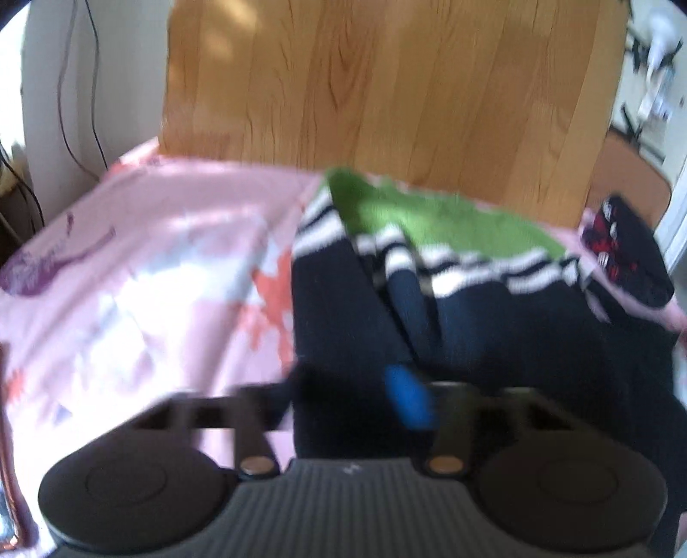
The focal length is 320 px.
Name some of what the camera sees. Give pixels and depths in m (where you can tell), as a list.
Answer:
- sweater [472,327]
- pink bed sheet [150,279]: 0.225 m
- wooden headboard [386,85]: 0.410 m

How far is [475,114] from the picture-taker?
430 mm

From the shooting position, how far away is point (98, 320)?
0.18 m

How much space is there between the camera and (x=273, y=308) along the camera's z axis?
229 mm

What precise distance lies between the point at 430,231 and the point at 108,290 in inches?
12.62

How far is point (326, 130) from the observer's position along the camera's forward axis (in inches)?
18.03

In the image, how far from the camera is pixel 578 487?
0.05m

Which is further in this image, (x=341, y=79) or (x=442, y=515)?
(x=341, y=79)

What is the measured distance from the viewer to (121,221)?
0.28 m

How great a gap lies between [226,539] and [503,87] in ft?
1.90

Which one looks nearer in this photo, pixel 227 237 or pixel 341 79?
pixel 227 237

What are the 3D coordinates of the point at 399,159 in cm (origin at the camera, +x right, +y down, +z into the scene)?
(7.9, -22.1, 49.0)

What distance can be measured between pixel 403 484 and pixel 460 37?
1.756 feet

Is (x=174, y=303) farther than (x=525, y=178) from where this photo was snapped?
No

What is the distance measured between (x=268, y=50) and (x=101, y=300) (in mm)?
413

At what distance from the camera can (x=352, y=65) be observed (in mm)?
389

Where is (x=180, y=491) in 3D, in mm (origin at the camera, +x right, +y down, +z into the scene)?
(-35, 41, 49)

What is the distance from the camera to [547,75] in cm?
36.4
